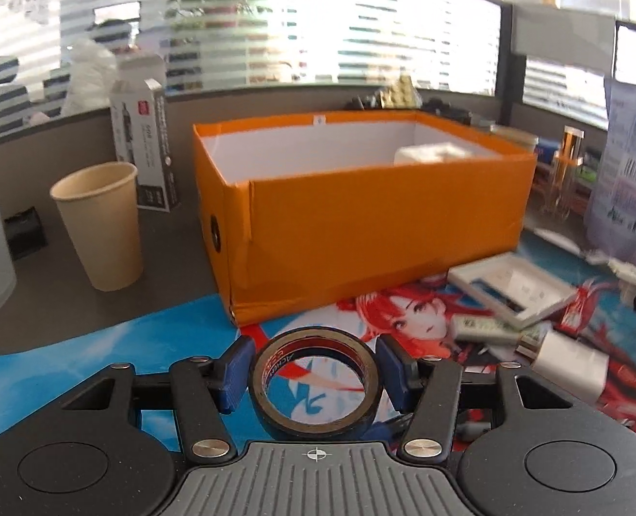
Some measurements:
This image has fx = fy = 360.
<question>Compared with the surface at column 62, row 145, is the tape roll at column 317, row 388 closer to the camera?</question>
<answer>yes</answer>
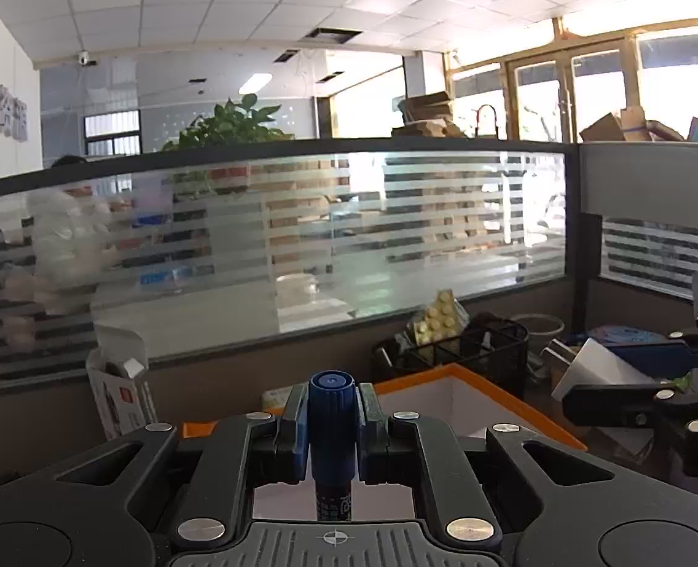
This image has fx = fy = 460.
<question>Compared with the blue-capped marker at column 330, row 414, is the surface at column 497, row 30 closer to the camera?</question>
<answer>no</answer>
